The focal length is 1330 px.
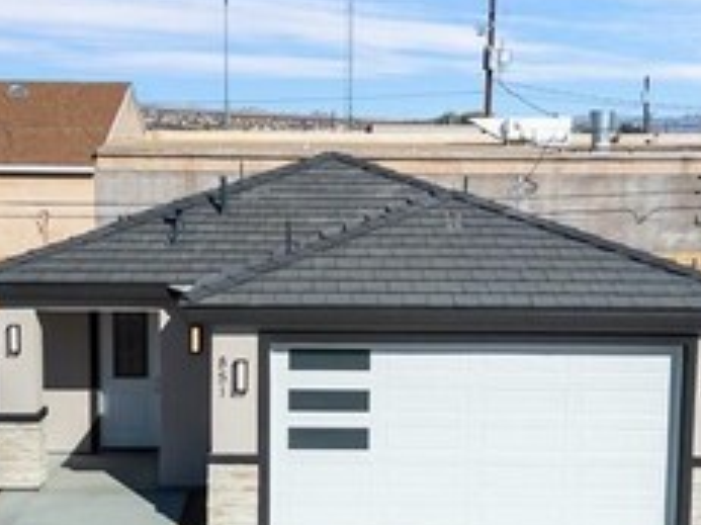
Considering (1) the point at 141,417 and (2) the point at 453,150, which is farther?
(2) the point at 453,150

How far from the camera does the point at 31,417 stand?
1727cm

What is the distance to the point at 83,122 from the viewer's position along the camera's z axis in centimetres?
4346

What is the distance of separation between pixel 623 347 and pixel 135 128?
119ft

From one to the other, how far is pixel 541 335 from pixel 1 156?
95.1 feet

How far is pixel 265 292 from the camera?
15.1m

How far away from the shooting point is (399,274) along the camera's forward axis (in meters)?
15.6

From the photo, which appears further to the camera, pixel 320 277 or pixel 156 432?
pixel 156 432

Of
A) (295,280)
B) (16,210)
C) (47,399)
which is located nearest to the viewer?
(295,280)

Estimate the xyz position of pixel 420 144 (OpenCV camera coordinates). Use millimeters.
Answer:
(2416, -4088, 46509)

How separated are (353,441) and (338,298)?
1.67 m

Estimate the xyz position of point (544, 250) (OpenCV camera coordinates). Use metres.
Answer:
(2.36, -0.14, 16.26)

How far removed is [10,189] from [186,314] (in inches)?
1065

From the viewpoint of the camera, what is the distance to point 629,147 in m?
45.1

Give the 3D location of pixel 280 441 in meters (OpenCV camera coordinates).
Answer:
(-0.80, 2.06, 15.15)

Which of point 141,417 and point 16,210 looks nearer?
point 141,417

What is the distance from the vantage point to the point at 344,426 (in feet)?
49.8

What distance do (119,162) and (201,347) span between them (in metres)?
24.9

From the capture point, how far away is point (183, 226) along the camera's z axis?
1871 cm

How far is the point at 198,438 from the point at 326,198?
13.7 feet

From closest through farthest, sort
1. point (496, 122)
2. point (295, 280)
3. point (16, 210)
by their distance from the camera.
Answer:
point (295, 280), point (16, 210), point (496, 122)

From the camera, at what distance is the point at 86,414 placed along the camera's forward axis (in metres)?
18.6

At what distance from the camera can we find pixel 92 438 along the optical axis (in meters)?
18.6
